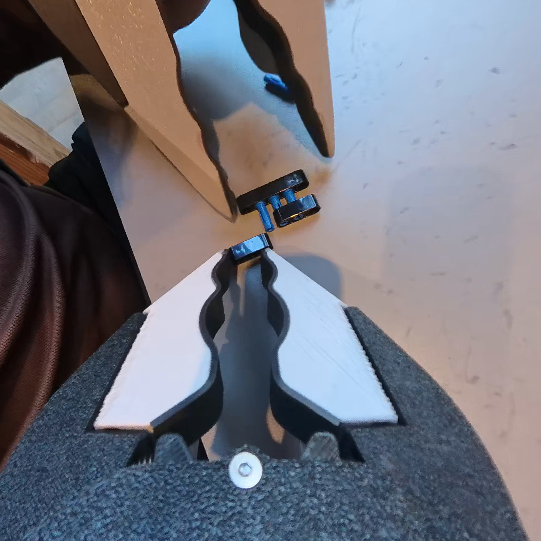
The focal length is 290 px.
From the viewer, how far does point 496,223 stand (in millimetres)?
139

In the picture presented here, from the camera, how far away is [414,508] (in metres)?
0.047

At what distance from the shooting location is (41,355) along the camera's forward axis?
0.538 ft

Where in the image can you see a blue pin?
(276, 83)

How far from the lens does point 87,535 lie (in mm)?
40

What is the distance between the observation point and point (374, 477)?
0.051 meters

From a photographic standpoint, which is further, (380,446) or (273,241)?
(273,241)

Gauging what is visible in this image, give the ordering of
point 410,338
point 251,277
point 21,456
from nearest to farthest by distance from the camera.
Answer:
point 21,456, point 410,338, point 251,277

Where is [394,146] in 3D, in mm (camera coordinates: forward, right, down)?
(158, 62, -63)

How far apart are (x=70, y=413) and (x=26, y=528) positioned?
20 mm

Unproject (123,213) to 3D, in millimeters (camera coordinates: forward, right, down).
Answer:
(181, -94, -36)

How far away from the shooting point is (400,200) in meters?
0.150

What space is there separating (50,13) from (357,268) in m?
0.150

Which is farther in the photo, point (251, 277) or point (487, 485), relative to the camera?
point (251, 277)

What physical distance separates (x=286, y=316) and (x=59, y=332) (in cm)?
15.7

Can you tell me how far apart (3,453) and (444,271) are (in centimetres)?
24.3

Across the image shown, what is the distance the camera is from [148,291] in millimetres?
163

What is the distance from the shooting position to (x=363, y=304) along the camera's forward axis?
0.140 m
